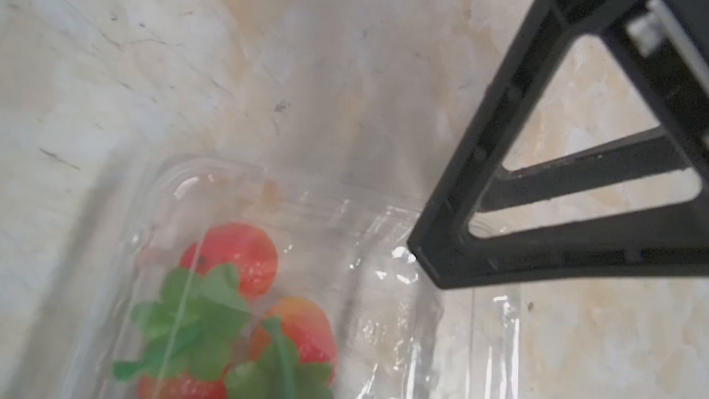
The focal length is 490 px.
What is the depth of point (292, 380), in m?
0.12
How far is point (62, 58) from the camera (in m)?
0.14
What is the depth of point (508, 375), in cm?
15.6
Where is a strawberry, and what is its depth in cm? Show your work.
Pixel: (235, 242)
Edges: (200, 237), (276, 275)
Apparent size = √((276 − 200)² + (275 − 237)²) = 85 px
True size ≈ 2.3 cm
Depth = focal length × true size / apparent size = 490 × 2.3 / 85 = 13.3 cm
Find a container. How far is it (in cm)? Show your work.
Pixel: (426, 346)
Edges: (66, 374), (515, 378)
Apparent size = √((515 − 66)² + (378 − 374)²) = 449 px
True size ≈ 12.4 cm
Depth = focal length × true size / apparent size = 490 × 12.4 / 449 = 13.5 cm
